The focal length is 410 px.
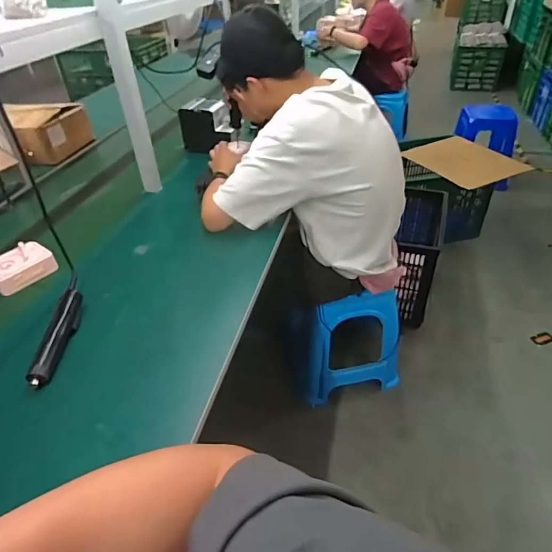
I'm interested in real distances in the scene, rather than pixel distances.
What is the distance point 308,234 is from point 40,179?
0.947 meters

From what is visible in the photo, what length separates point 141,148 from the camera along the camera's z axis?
44.16 inches

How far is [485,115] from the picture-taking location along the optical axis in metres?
2.526

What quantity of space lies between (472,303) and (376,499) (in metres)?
0.911

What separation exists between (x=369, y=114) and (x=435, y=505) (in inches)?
44.06

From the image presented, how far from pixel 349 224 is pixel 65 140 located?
1.020 m

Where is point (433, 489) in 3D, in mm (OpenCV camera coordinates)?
(467, 635, 1229)

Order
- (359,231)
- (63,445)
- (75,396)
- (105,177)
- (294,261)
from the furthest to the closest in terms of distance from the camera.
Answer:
(105,177), (294,261), (359,231), (75,396), (63,445)

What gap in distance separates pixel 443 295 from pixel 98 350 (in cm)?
151.4

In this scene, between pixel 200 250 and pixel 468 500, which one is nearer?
pixel 200 250

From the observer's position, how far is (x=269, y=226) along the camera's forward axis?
1041mm

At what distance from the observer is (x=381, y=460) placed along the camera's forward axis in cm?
130.8

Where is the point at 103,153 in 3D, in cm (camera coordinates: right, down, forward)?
(-65.1, -46.0, 156.0)

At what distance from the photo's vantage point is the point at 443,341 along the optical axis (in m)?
1.666

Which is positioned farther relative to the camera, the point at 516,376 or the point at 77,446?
the point at 516,376

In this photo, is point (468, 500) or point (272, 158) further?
point (468, 500)

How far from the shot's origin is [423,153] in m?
2.115

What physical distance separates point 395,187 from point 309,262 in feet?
1.006

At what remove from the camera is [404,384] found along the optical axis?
153.8 cm

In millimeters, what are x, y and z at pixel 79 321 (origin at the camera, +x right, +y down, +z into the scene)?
(-375, 87, 789)

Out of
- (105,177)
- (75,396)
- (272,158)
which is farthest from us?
(105,177)

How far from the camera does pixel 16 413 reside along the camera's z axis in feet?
2.091

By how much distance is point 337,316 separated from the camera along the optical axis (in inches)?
50.86
